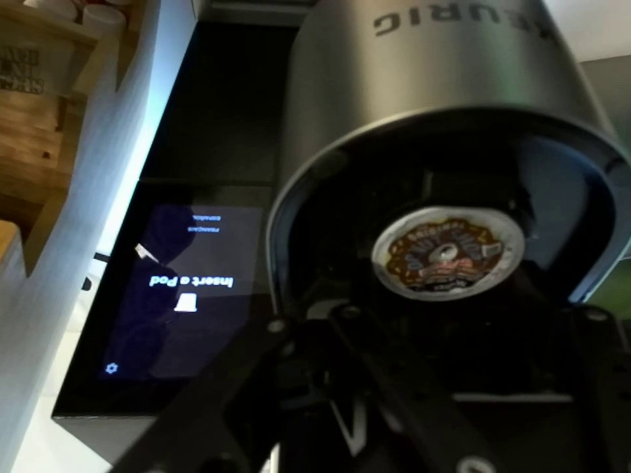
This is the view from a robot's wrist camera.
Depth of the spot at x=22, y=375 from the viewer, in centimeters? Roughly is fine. 25 centimeters
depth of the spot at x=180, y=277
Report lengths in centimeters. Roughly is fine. 23 centimeters
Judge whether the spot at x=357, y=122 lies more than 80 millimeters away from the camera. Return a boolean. true
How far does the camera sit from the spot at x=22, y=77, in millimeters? 260 millimeters
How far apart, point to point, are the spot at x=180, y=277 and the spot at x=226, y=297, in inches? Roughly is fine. 1 inch
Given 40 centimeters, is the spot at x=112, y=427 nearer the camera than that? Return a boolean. true
